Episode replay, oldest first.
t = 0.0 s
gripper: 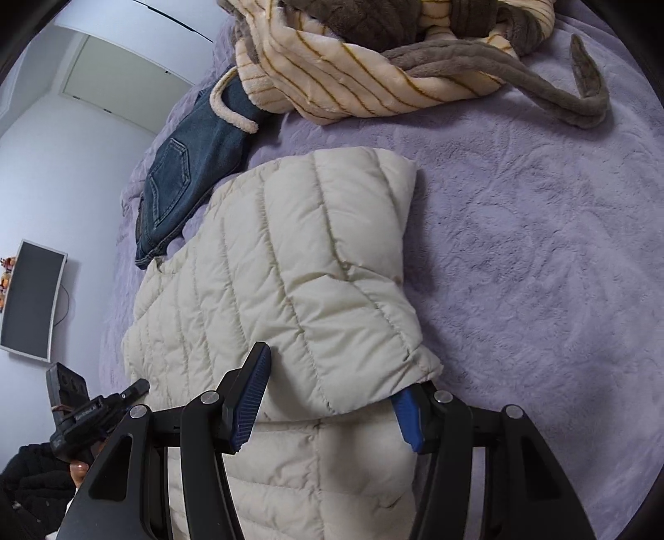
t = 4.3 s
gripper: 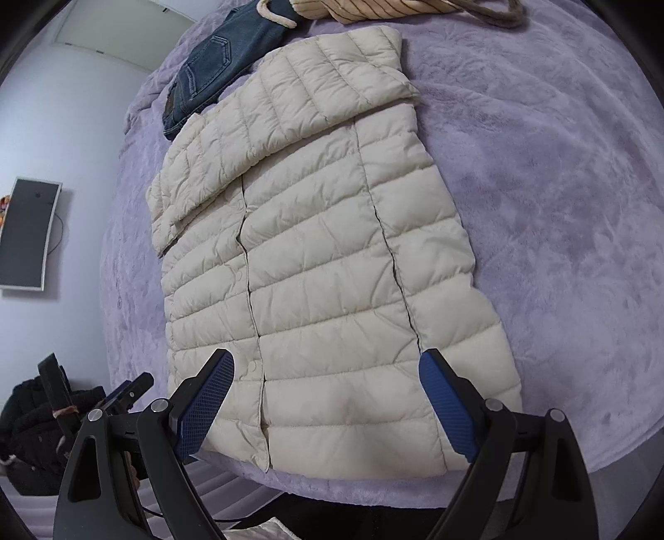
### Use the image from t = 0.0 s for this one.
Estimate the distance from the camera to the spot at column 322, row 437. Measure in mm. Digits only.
114

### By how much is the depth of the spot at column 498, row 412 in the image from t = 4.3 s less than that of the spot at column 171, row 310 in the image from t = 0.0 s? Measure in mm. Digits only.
151

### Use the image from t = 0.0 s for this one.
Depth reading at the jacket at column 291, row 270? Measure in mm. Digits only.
132

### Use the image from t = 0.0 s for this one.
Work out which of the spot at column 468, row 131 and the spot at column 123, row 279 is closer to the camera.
spot at column 468, row 131

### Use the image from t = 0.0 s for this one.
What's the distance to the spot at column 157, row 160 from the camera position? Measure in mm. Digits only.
379

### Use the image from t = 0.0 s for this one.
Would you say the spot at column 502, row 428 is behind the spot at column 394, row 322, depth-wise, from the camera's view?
nope

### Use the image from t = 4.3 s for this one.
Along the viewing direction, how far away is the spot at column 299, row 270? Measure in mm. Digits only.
208

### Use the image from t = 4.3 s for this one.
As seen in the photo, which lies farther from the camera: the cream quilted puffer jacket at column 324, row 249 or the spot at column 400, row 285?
cream quilted puffer jacket at column 324, row 249

